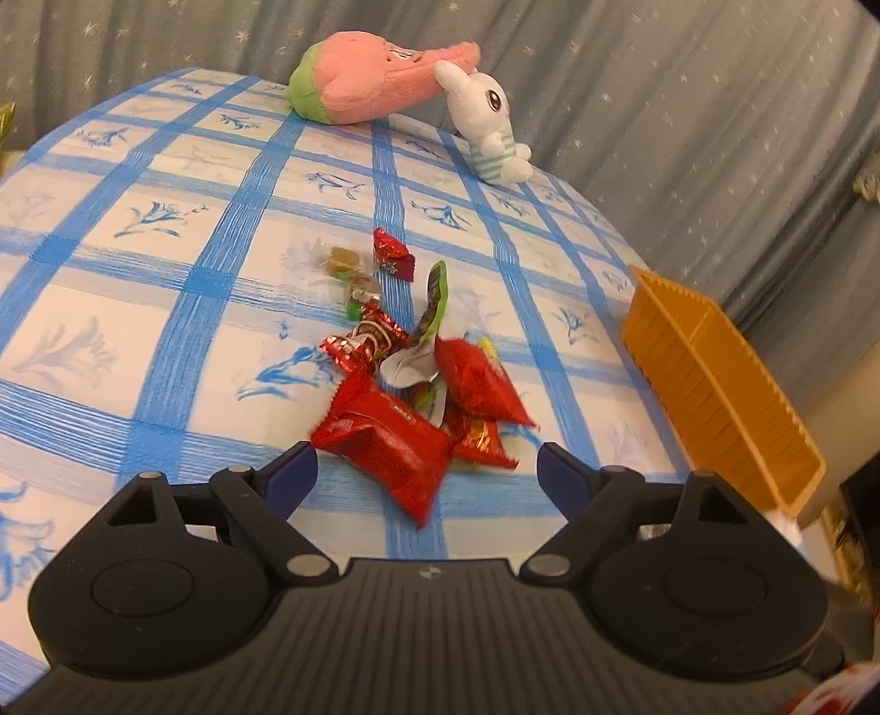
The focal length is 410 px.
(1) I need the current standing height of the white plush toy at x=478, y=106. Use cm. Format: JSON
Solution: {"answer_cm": 12}
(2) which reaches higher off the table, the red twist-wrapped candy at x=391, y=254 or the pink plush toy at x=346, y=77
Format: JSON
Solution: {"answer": "pink plush toy"}
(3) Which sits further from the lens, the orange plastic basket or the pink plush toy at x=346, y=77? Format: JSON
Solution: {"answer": "pink plush toy"}
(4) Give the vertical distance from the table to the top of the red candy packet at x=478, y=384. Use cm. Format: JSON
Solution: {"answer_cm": 4}
